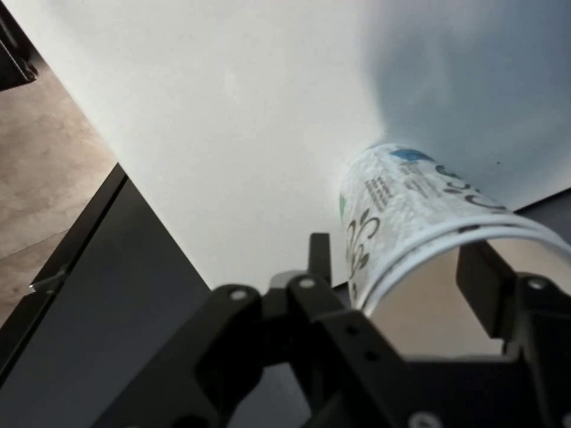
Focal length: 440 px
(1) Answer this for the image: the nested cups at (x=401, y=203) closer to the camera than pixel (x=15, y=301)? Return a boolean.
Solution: True
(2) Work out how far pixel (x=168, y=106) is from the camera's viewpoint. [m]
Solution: 0.230 m
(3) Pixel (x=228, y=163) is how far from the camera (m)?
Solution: 0.246 m
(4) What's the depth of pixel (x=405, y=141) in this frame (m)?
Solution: 0.246 m
